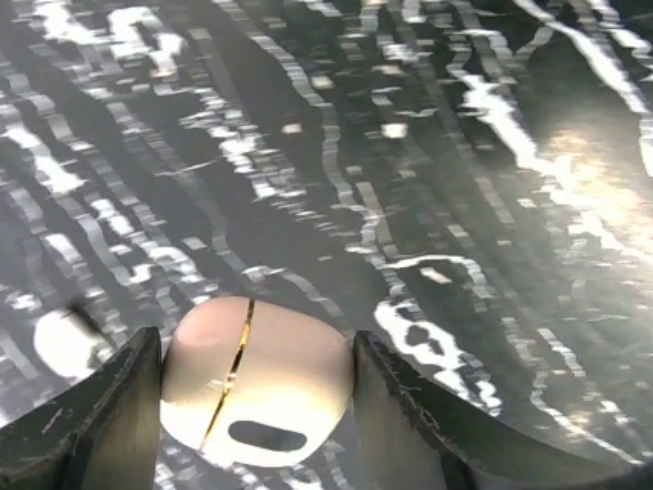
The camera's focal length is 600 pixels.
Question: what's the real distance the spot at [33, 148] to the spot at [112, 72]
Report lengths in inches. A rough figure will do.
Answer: The distance is about 4 in.

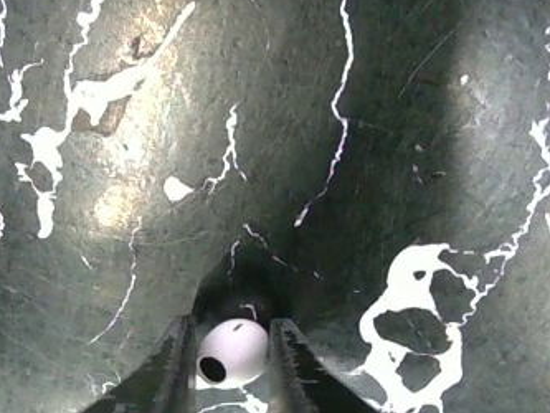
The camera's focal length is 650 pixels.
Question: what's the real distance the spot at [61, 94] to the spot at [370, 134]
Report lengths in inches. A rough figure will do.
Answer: The distance is about 3 in.

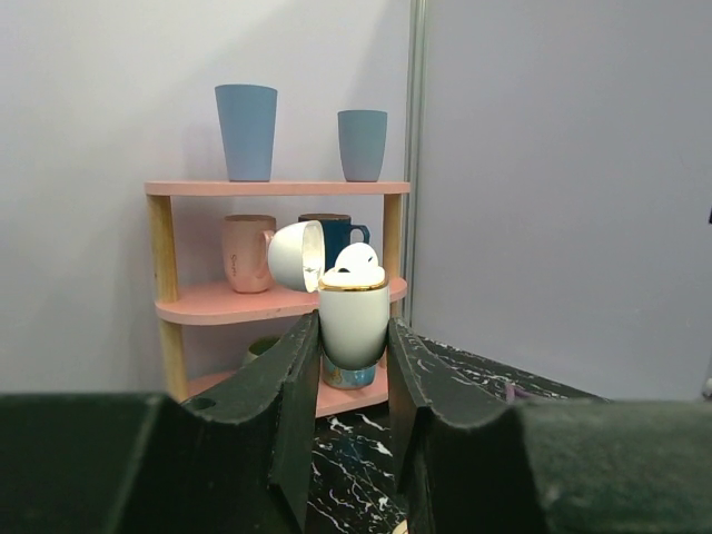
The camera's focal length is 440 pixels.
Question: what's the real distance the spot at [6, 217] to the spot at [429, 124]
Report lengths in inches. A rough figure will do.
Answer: The distance is about 32 in.

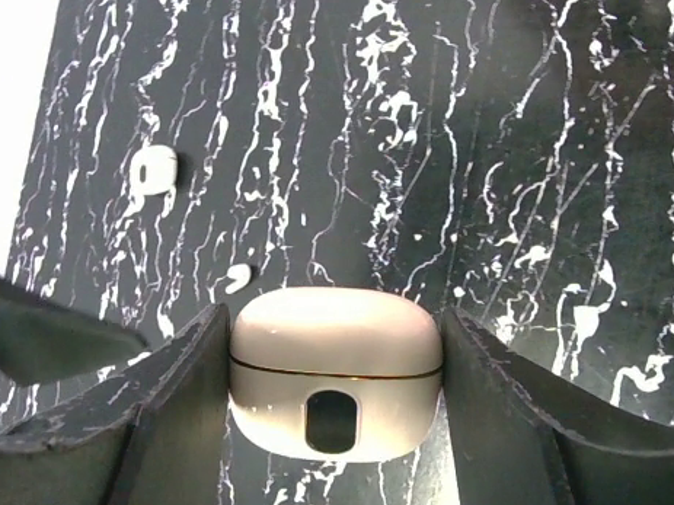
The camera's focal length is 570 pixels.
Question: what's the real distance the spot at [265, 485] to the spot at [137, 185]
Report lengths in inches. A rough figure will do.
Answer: The distance is about 12 in.

